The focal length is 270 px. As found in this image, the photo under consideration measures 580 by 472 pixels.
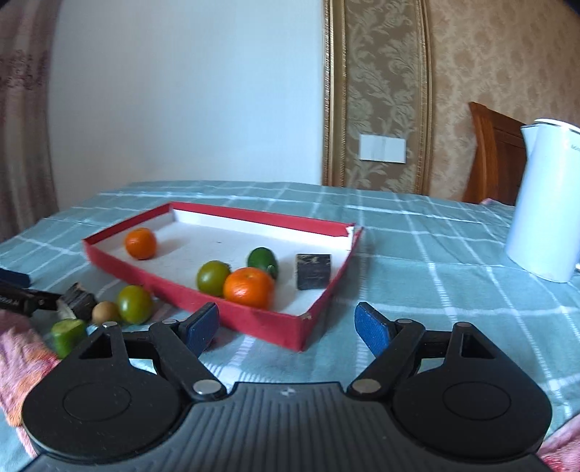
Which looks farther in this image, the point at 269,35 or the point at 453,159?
the point at 453,159

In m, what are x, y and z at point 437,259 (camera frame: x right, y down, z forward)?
(0.203, 0.023, 0.327)

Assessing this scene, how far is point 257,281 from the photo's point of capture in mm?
222

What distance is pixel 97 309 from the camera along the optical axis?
19.2 centimetres

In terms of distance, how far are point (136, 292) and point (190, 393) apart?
188 mm

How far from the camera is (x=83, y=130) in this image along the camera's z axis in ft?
2.762

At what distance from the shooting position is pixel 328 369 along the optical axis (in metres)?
0.175

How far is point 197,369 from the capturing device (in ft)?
0.205

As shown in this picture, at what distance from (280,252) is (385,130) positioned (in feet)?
2.409

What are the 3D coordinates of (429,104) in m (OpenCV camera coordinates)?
(0.522, -0.505, 0.807)

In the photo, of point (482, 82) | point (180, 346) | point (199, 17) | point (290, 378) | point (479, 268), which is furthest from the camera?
point (482, 82)

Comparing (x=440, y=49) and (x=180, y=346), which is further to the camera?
(x=440, y=49)

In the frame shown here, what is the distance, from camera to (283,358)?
18.6 cm

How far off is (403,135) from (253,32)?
0.661m

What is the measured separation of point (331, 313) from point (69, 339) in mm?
222

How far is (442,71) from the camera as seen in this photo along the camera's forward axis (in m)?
0.793

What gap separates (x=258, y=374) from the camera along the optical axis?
0.170 meters

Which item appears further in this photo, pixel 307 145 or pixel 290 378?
pixel 307 145

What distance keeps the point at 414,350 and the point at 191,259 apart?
295 mm

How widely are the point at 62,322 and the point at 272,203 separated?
17.38 inches

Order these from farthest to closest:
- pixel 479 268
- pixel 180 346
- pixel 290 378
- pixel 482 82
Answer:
pixel 482 82 → pixel 479 268 → pixel 290 378 → pixel 180 346

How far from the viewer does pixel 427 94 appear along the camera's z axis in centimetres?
79.3

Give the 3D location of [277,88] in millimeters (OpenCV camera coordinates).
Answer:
(-36, -543, 853)
